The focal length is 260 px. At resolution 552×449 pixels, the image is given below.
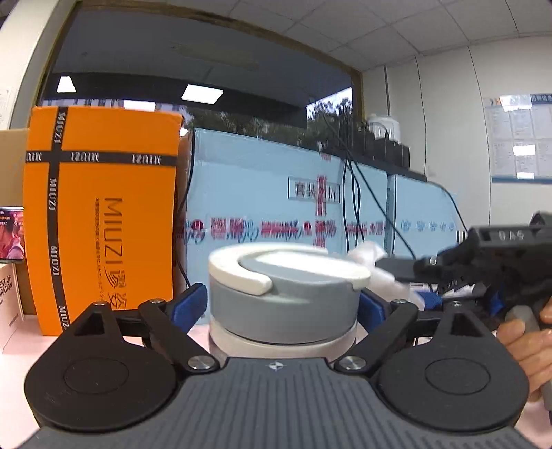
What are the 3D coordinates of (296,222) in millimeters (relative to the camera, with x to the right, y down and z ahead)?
(33, -6, 442)

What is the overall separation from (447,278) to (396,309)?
3.25 inches

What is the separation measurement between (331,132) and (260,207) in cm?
27.0

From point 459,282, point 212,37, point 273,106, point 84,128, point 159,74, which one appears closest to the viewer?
point 459,282

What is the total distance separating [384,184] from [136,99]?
3.523 m

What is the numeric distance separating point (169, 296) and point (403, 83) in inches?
117.74

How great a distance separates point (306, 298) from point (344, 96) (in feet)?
11.617

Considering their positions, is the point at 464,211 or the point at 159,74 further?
the point at 159,74

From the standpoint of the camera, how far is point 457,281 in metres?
0.141

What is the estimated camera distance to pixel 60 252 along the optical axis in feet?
0.738

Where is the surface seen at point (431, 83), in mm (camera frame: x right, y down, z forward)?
(1582, -1456, 1990)

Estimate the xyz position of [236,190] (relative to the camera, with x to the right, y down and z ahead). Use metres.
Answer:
(-0.058, -0.051, 0.373)

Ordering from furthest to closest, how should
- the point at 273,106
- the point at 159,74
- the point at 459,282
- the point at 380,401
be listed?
the point at 273,106
the point at 159,74
the point at 459,282
the point at 380,401

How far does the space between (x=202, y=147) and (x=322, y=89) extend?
3.546m

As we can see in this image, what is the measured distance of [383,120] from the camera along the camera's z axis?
2.076m

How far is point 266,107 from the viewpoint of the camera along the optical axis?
12.259ft

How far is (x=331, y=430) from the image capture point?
0.038m

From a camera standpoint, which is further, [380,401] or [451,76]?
[451,76]

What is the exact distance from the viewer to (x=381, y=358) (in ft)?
0.205

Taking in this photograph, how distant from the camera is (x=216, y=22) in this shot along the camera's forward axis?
1.842 metres

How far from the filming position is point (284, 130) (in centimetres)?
383.4

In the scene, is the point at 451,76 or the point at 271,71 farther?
the point at 271,71

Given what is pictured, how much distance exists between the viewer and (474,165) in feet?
5.687
